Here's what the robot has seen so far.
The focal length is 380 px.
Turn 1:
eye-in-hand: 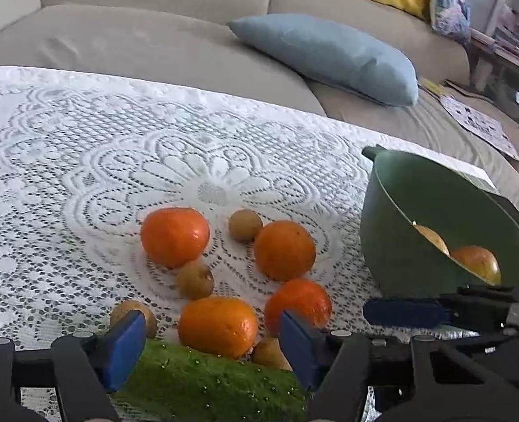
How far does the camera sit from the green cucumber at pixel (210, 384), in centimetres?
16.5 cm
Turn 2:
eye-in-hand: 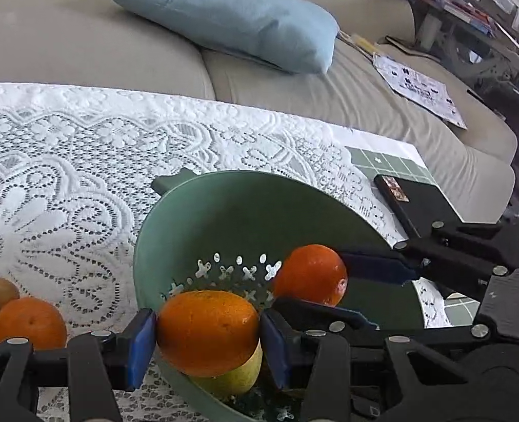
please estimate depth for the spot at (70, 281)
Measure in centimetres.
25.3 cm
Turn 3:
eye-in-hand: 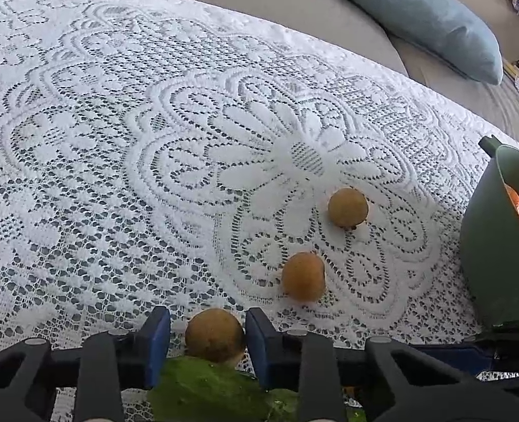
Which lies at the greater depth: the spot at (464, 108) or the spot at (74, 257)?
The spot at (464, 108)
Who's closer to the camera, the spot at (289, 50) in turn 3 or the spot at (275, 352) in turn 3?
The spot at (275, 352) in turn 3
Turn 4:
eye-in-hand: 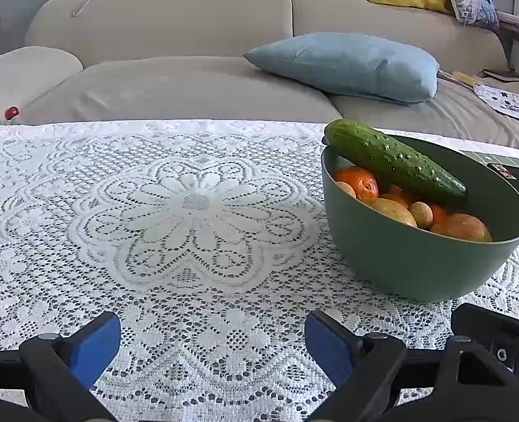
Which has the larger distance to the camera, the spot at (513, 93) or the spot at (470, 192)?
The spot at (513, 93)
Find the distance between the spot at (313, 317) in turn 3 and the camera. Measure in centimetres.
20.0 cm
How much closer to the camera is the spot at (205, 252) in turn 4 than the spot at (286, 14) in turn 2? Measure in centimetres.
33.5 cm
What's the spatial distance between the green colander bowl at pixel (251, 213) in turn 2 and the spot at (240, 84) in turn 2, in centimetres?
41.0 cm
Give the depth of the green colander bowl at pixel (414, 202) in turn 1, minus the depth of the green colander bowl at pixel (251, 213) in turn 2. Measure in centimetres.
9.9 cm
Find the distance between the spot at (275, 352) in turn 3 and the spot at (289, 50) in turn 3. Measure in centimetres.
38.8 cm
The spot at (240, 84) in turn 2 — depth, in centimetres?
64.4 cm
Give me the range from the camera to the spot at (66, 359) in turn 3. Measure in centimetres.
8.3 cm
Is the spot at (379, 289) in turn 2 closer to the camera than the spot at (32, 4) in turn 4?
Yes
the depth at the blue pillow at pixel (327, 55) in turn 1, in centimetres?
77.8 cm
